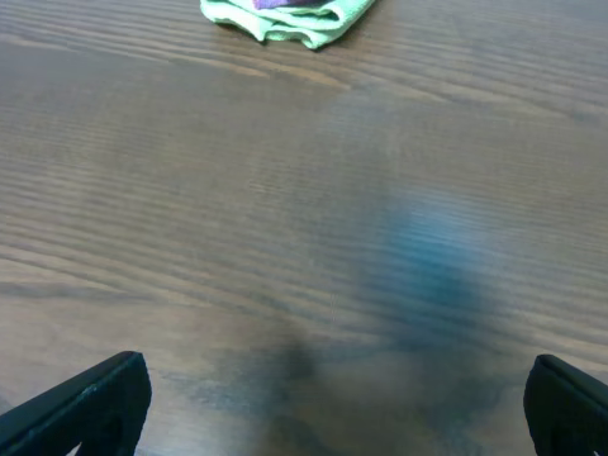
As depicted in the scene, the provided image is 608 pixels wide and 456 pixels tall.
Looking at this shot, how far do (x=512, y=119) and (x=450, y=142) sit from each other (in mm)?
54

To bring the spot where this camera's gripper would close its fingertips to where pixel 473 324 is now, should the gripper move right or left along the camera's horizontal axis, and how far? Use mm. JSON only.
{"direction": "right", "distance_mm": 83}

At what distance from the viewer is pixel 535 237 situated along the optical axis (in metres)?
0.235

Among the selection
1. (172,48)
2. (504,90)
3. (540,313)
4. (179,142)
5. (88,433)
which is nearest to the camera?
(88,433)

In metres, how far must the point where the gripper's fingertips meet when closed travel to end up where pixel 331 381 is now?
0.112

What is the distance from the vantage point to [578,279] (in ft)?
0.724

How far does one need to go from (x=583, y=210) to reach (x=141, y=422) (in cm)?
26.4

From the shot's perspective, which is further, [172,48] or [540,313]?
[172,48]

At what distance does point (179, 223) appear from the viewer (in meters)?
0.248

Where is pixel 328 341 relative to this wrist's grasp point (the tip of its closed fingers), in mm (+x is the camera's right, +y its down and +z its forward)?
(7, 24, 114)

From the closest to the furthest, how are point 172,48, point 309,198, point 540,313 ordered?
point 540,313 < point 309,198 < point 172,48

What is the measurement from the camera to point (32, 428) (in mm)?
64

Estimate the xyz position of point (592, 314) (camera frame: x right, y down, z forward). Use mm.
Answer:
(156, 47, 210)

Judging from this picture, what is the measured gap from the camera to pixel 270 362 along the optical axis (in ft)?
0.672

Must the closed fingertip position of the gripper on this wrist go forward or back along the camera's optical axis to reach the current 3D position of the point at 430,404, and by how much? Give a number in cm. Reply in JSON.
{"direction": "forward", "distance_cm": 9.6}

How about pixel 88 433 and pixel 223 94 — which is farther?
pixel 223 94

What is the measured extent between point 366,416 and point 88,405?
0.472ft

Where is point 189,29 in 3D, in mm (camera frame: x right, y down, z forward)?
(-94, -163, 344)

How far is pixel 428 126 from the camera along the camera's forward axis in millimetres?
283

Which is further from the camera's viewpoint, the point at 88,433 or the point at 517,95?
the point at 517,95

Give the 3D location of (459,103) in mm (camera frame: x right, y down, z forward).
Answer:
(114, -92, 295)

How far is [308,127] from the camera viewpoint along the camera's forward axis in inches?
11.22

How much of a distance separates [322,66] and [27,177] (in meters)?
0.215

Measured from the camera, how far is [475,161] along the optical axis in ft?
0.873

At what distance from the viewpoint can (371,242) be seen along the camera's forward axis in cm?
23.7

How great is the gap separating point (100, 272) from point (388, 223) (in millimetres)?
164

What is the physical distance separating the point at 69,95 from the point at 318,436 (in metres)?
0.285
